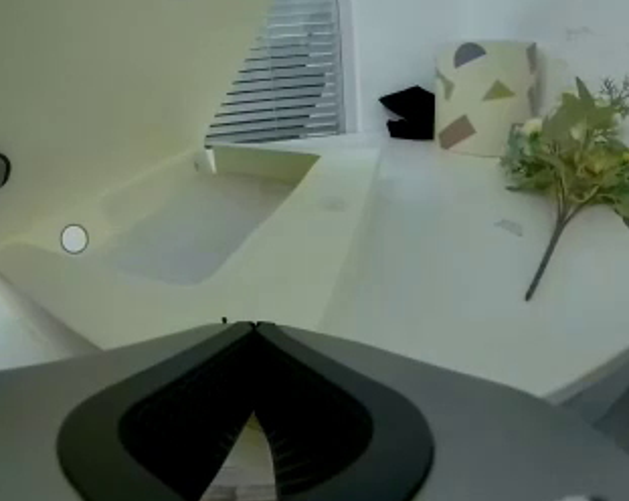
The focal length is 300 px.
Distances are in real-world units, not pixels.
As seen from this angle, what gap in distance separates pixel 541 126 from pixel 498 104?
9.7cm

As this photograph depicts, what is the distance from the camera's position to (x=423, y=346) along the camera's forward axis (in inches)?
7.61

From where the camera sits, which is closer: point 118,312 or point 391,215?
point 118,312

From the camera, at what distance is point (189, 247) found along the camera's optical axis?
11.19 inches

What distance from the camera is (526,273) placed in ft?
0.78

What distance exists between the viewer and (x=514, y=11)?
42.1cm

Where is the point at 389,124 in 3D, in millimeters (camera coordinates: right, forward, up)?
(160, 587, 251)

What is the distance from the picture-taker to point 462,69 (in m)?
0.41

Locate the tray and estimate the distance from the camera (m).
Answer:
[219,221], 0.319 m

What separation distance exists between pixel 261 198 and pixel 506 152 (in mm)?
347

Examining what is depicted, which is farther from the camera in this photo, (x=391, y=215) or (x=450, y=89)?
(x=450, y=89)

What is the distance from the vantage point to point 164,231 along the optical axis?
0.31m

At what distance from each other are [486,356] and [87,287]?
0.762 ft

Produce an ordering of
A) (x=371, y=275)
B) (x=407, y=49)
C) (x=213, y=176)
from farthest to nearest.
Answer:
1. (x=407, y=49)
2. (x=213, y=176)
3. (x=371, y=275)

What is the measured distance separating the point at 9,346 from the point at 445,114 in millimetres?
637

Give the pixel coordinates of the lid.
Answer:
(75, 65)

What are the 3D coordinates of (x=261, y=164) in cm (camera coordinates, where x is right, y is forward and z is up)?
(-6.7, 37.9, 11.1)

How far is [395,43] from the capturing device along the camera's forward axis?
0.55 m

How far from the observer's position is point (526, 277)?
0.768 feet
